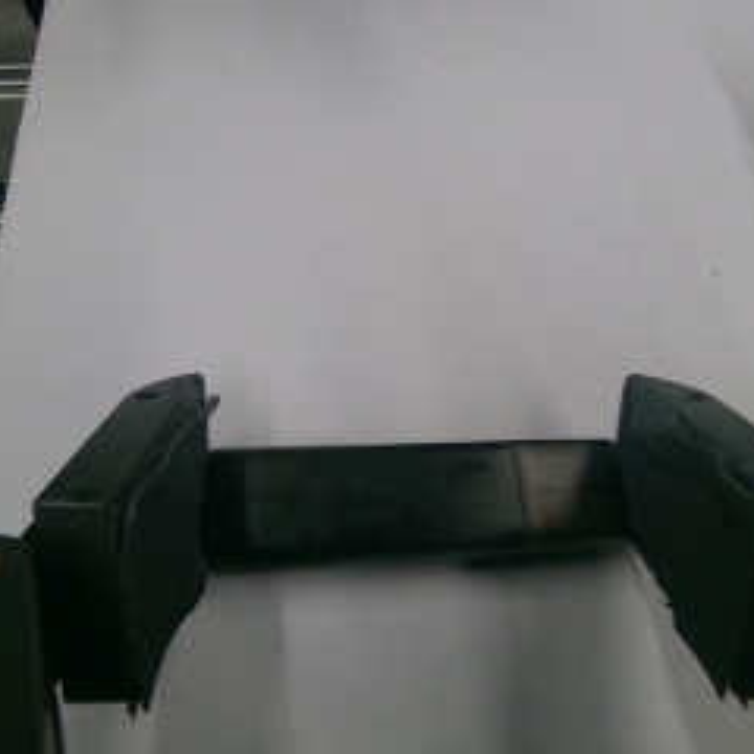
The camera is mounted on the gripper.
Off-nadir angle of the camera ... 29 deg
